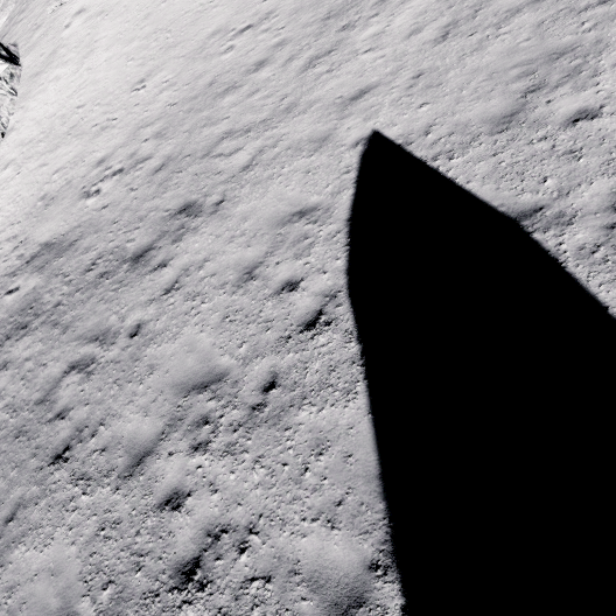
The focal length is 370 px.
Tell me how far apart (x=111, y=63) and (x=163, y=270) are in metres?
15.4

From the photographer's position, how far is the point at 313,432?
5.55 metres

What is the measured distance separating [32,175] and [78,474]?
54.4 ft

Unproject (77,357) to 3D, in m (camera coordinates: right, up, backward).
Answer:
(-5.75, -1.23, -9.09)

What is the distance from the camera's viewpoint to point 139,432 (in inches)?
272

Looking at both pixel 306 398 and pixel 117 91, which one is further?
pixel 117 91

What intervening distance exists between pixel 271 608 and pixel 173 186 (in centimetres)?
1087

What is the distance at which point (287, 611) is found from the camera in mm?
4460

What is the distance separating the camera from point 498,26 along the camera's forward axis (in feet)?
28.5

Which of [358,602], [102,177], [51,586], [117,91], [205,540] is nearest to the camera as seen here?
[358,602]

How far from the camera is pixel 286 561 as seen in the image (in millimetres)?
4764

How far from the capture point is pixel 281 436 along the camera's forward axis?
571cm

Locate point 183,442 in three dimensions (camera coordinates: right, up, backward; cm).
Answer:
(-215, -231, -639)

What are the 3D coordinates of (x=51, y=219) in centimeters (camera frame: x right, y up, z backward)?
(-1014, 348, -1423)

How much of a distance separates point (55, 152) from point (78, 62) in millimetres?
6317

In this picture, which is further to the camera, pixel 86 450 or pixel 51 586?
pixel 86 450

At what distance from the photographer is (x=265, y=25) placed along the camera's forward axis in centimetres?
1390

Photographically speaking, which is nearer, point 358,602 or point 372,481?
point 358,602

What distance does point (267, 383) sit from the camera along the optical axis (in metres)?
6.35

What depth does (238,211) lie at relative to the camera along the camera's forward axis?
9389 millimetres

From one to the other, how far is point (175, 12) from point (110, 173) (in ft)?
31.3

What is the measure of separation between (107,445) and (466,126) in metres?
9.40

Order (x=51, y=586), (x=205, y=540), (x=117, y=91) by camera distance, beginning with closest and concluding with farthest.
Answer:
(x=205, y=540), (x=51, y=586), (x=117, y=91)
